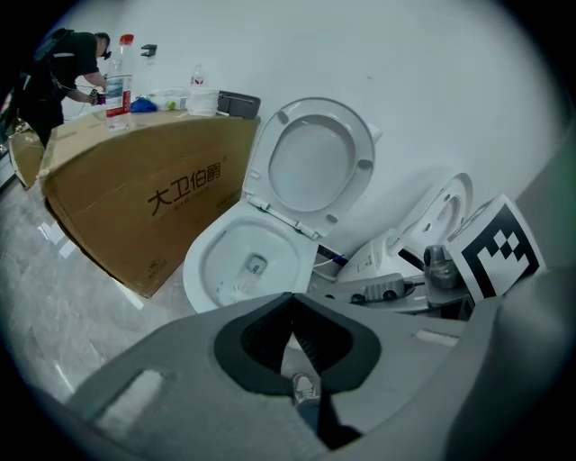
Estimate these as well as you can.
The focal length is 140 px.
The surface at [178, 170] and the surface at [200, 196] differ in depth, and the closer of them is the surface at [178, 170].
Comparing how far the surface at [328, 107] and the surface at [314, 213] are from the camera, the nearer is the surface at [328, 107].
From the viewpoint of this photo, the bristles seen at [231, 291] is 16.9 inches away.
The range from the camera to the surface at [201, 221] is 24.2 inches.
